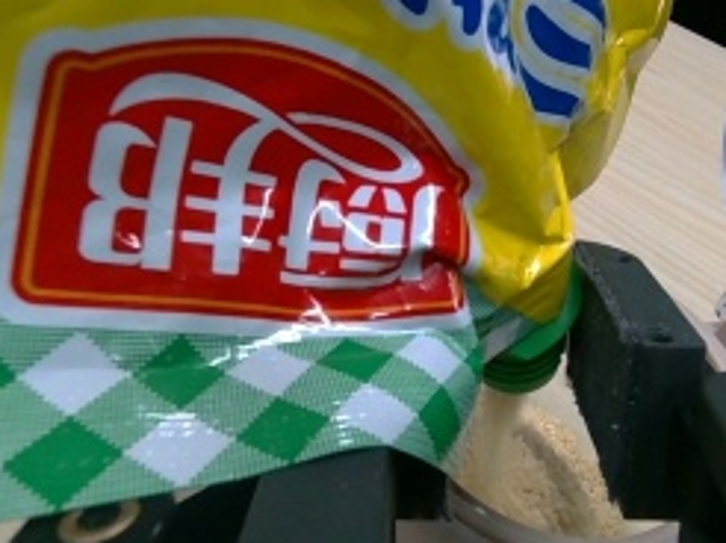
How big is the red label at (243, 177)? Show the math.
True size ≈ 4.4 cm
Endpoints: (28, 164), (464, 191)
Size in the image = √((464 - 28)² + (191 - 164)²) = 437 px
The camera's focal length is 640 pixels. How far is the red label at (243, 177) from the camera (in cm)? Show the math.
Distance from the camera = focal length · true size / size in the image = 640 · 4.4 / 437 = 6.4 cm
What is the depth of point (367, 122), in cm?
6.9
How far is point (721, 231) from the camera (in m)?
0.33
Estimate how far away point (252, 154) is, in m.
0.07
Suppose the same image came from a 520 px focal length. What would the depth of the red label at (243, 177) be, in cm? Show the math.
Distance from the camera = focal length · true size / size in the image = 520 · 4.4 / 437 = 5.2 cm
